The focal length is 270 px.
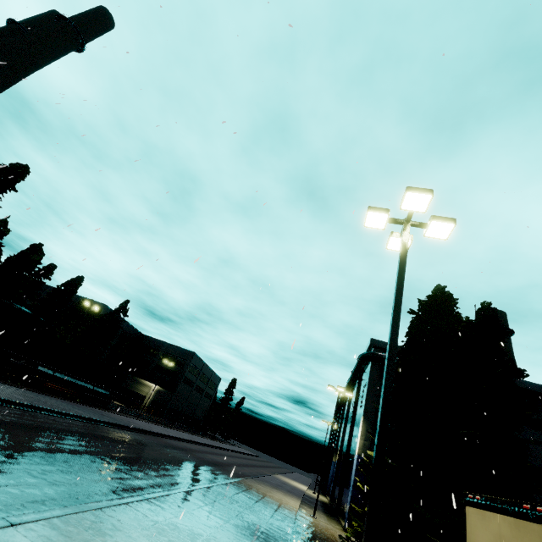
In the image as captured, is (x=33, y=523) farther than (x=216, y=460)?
No

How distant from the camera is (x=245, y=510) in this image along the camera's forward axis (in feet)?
45.3

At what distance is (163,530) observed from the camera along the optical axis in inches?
306

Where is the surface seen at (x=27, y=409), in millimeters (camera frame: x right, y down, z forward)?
(-14557, 8279, 16203)

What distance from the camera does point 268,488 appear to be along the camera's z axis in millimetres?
25125

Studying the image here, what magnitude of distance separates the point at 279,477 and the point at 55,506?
4329 centimetres

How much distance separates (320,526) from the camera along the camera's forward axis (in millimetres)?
18922

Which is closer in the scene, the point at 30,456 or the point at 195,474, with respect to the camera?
the point at 30,456

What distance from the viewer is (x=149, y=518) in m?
8.12

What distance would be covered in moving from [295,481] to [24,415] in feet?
149

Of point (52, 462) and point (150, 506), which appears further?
point (52, 462)

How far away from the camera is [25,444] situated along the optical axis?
10.7 m

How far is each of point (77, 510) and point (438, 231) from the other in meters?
12.2

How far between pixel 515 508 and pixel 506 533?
414 millimetres

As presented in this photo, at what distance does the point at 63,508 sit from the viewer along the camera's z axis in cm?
659

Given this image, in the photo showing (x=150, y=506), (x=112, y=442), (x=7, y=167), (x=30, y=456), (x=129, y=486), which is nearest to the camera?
(x=150, y=506)

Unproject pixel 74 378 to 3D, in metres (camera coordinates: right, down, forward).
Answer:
(-19.77, 10.89, 27.33)

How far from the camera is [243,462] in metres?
43.0

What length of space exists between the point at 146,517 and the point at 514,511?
923 cm

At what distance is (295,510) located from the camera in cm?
1981

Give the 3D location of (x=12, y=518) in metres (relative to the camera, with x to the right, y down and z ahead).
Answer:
(-5.16, 4.94, 5.40)

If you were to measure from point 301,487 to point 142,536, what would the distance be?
141 feet

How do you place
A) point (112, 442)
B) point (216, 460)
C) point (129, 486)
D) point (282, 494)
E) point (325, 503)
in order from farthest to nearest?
point (325, 503) → point (216, 460) → point (282, 494) → point (112, 442) → point (129, 486)
